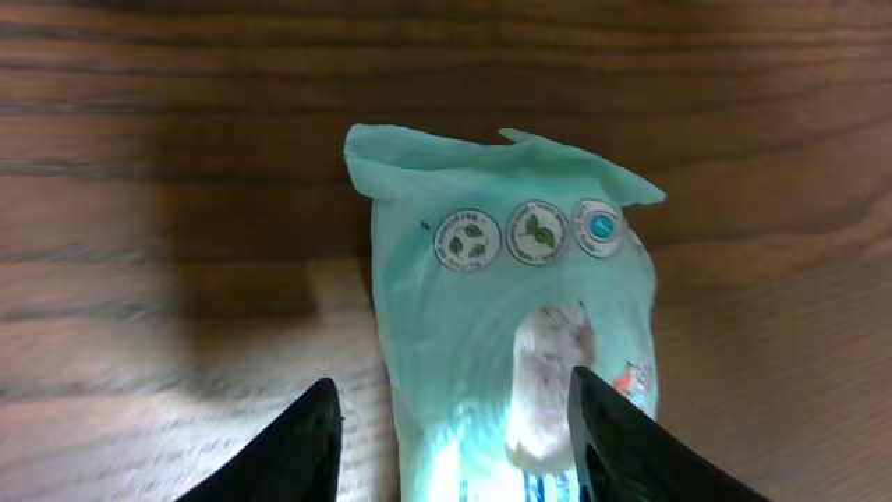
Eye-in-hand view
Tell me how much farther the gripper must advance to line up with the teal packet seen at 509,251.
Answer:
Around 1.6 cm.
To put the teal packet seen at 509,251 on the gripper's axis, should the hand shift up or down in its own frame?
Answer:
Up.
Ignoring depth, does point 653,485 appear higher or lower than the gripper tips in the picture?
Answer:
Lower.
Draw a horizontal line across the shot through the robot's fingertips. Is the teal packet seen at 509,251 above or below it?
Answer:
Above.
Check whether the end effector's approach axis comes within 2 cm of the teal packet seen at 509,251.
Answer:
No.
